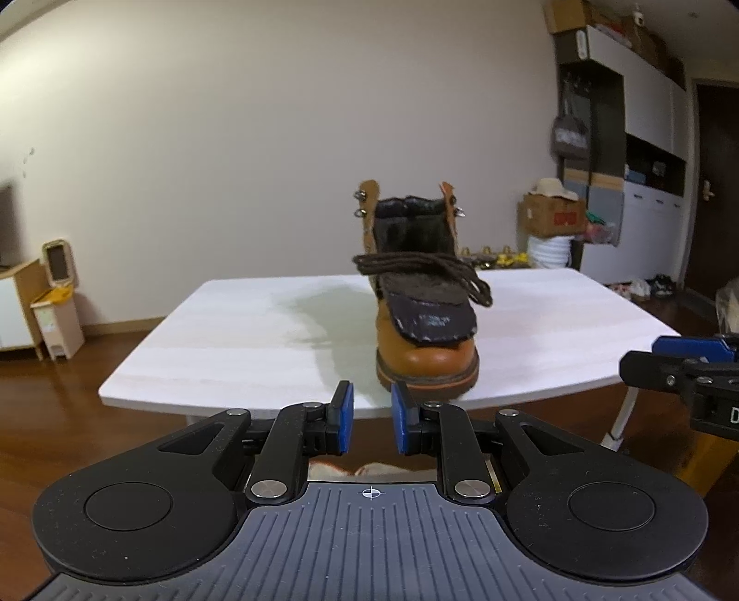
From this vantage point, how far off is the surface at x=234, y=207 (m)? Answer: Somewhere near 1.75m.
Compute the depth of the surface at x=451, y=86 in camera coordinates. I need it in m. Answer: It's roughly 1.63m from the lens.
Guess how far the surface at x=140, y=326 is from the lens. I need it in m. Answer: It's about 1.91m away.
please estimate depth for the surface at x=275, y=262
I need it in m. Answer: It's roughly 1.92m from the lens.
